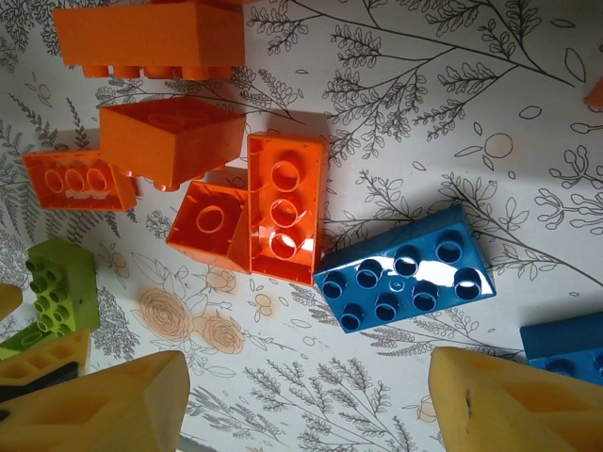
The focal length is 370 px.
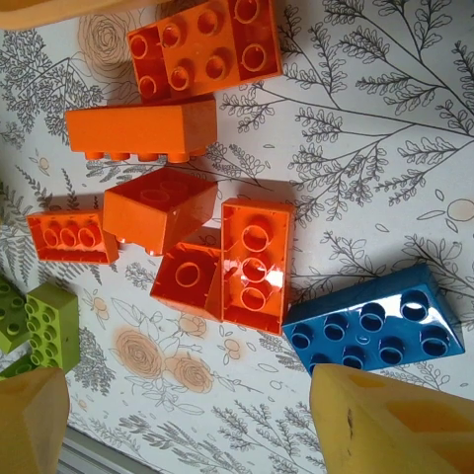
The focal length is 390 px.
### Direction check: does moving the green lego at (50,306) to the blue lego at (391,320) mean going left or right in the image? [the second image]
right

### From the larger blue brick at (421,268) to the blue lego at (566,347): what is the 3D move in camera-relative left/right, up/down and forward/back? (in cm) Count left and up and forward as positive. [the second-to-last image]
[-5.1, -2.9, -0.5]

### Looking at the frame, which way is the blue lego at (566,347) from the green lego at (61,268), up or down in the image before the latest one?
down

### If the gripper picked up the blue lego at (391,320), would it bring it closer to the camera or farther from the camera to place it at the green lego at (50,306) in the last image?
farther

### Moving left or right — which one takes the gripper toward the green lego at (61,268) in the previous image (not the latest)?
left

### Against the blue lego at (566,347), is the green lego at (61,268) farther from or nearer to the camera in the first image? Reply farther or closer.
farther

